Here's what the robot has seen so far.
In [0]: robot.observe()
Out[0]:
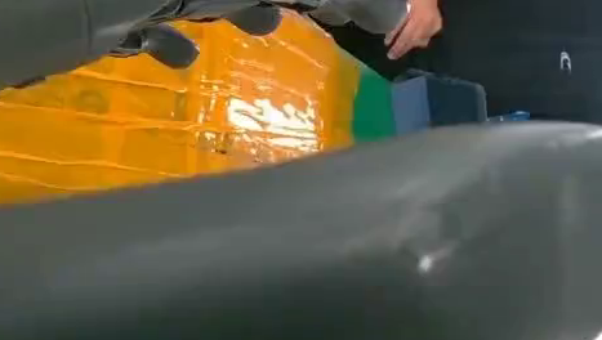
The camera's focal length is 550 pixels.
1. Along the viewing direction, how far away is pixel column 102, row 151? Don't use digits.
Thirty-four centimetres
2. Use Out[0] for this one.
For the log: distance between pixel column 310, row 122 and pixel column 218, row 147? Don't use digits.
Sixteen centimetres
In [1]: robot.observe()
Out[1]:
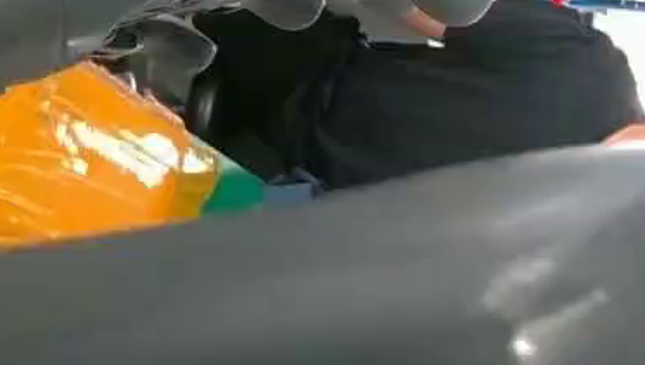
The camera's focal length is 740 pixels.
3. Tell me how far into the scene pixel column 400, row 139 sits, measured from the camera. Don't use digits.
One hundred eighteen centimetres
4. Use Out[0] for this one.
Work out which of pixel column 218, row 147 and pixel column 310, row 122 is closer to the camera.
Pixel column 218, row 147
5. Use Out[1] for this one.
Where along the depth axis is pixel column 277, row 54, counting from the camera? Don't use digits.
One hundred thirty-one centimetres
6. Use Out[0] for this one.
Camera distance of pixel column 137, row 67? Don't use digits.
Thirty-five centimetres
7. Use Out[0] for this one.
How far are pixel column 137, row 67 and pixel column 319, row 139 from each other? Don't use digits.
Twenty-seven centimetres
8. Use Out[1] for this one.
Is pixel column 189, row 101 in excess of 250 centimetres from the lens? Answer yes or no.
No
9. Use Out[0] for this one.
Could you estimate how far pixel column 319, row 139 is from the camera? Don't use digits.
Fifty-nine centimetres
